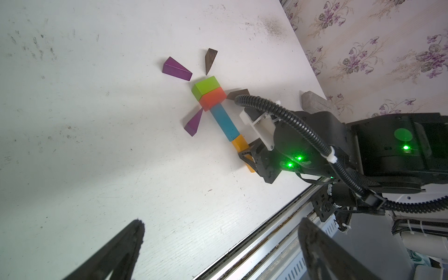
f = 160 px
[INFO] the brown wedges @ <210, 60> left-right offset from the jaws: Left 2.8 cm.
[INFO] alignment offset from the gripper's centerline to the purple wedges @ <177, 69>: Left 9.8 cm, up 5.8 cm.
[INFO] fingers to the red short block @ <212, 99> forward along the approach axis: 30.2 cm.
[INFO] lateral gap from the gripper to the red short block @ <212, 99>: Left 2.1 cm.
[INFO] fingertip approach offset of the purple wedges @ <177, 69>: 31.3 cm.
